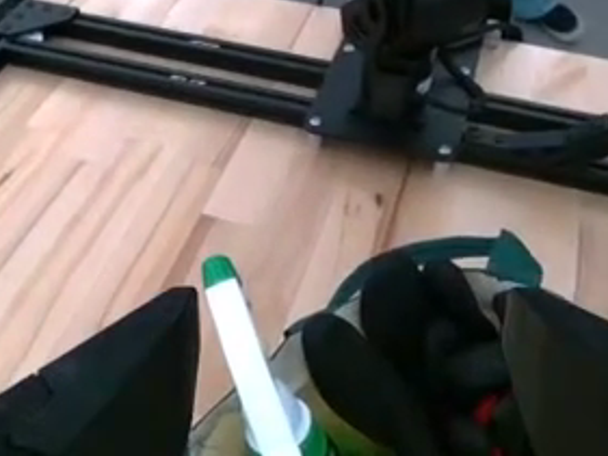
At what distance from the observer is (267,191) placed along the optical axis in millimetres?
553

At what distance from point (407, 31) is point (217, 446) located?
32.6 centimetres

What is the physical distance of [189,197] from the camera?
54.7 cm

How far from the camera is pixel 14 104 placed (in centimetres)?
61.4

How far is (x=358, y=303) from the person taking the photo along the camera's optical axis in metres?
0.316

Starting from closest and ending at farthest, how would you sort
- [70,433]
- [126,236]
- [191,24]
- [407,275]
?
[70,433]
[407,275]
[126,236]
[191,24]

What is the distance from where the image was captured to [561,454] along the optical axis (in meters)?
0.089

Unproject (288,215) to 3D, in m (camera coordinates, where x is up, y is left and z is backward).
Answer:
(0.010, 0.012, -0.538)

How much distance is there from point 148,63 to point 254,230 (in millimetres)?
218

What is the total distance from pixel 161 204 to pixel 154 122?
0.322 feet

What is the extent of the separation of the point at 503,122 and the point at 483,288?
0.310 metres

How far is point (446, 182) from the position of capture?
22.23 inches

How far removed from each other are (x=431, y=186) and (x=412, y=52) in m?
0.108

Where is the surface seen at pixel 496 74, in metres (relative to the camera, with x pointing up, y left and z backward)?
(0.144, -0.180, -0.654)

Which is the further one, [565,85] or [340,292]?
[565,85]

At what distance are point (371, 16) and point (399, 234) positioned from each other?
0.533 feet

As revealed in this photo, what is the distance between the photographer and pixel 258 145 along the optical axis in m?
0.586

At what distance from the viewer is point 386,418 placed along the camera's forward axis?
0.314m

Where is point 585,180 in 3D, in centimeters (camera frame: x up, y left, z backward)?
(3.8, -22.3, -55.7)

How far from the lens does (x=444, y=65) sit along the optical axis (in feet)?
1.963

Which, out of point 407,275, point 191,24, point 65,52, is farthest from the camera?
point 191,24

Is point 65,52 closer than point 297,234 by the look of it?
No

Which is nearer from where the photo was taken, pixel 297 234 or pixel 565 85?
pixel 297 234
